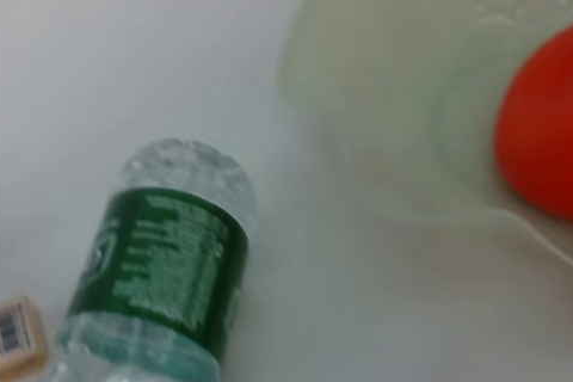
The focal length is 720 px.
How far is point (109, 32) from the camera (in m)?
0.418
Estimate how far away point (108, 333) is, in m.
0.236
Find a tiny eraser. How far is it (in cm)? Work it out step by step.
Position in the image: (12, 328)
Edges: (5, 302), (22, 377)
Size in pixels = √((22 − 5)² + (377 − 302)²) = 77 px
True size ≈ 3.3 cm
Depth = focal length × true size ÷ size in pixels = 720 × 3.3 ÷ 77 = 30.9 cm
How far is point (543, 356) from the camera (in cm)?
26.6
